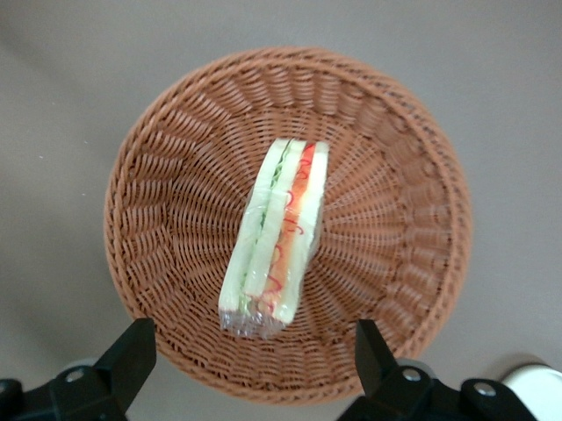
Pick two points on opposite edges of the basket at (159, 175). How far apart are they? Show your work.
Physical size ≈ 28.4 cm
Edge pixels: (139, 317), (439, 130)
Size in pixels = sqrt((439 - 139)^2 + (317 - 130)^2) = 354 px
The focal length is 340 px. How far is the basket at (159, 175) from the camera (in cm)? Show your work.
Distance from the camera = focal length * physical size / size in pixels = 340 * 28.4 / 354 = 27.3 cm
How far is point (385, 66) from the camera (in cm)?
29.6
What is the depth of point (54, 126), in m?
0.322
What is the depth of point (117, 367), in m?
0.114
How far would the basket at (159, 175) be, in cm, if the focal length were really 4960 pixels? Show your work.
Distance from the camera = focal length * physical size / size in pixels = 4960 * 28.4 / 354 = 397.9 cm
